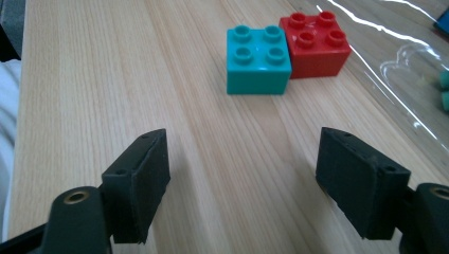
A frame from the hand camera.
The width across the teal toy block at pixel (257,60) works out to 3.1 centimetres.
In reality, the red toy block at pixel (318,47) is 2.8 centimetres wide.
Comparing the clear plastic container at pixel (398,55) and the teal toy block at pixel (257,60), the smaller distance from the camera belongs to the teal toy block.
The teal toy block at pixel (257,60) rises 2.3 centimetres from the table.
